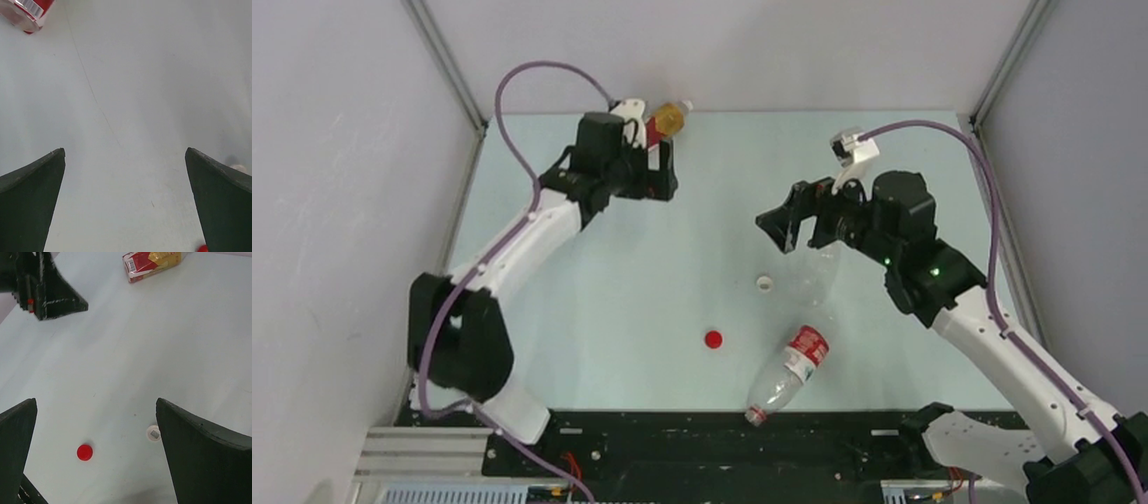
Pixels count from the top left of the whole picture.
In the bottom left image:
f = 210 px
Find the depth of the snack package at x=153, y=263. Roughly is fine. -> About 20 inches from the camera.
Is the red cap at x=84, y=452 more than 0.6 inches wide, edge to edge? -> Yes.
